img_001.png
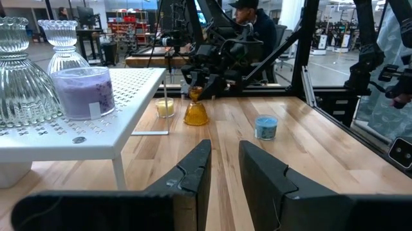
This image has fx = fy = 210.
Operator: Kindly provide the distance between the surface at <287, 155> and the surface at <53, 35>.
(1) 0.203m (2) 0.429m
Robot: 2
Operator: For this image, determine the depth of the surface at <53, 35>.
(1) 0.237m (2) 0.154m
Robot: 1
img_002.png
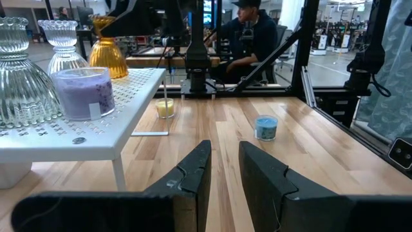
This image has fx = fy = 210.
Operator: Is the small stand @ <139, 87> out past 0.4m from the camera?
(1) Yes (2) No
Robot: 2
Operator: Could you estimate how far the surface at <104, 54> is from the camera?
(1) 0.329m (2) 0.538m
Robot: 1
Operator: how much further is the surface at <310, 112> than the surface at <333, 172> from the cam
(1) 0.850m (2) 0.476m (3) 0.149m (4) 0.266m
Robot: 4
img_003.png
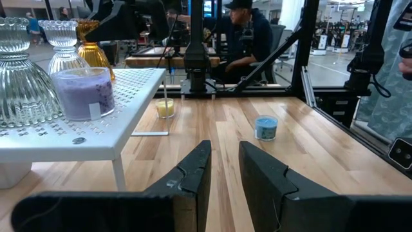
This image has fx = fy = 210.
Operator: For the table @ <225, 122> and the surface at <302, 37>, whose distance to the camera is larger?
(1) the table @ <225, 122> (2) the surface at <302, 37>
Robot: 2
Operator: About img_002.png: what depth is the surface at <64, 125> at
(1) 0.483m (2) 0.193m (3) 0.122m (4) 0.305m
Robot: 2
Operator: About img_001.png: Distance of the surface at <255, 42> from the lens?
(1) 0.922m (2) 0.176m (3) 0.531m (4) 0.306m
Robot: 3
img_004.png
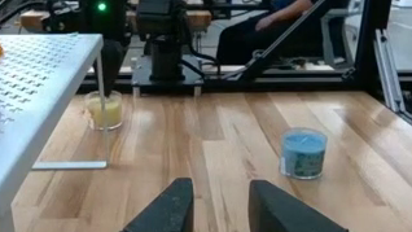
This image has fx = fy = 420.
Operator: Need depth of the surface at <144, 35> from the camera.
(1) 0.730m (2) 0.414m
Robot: 1
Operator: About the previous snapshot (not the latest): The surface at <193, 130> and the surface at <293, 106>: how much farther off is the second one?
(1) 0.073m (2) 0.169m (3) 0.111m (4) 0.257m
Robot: 2
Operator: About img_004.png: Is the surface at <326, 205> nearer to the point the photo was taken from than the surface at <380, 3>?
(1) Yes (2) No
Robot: 1
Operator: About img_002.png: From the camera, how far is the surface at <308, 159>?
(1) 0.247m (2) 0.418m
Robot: 2
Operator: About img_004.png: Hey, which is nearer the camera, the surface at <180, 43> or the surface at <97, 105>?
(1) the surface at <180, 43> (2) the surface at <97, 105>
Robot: 2
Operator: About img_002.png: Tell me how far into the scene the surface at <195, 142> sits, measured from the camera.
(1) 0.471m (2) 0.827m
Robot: 1
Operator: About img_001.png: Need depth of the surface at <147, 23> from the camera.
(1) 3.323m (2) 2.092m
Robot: 1
